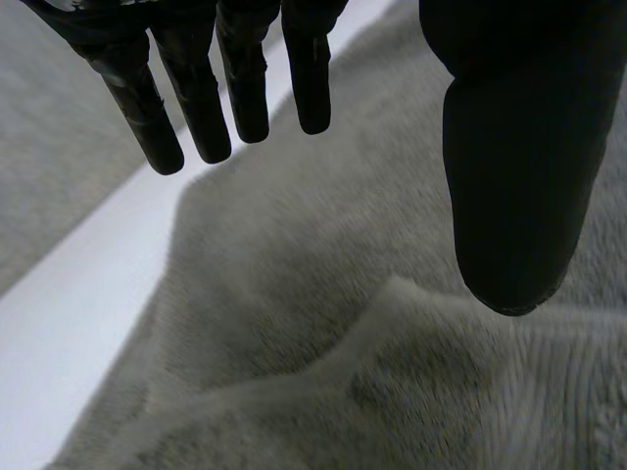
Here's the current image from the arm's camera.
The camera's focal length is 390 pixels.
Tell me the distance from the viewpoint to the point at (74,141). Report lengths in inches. 20.9 in
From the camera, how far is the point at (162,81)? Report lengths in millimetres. 594 mm
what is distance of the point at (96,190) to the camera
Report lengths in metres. 0.560 m
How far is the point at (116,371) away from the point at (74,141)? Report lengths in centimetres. 39.9 cm
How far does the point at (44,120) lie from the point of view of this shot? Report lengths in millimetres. 504 mm
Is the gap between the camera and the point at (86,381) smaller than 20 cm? no
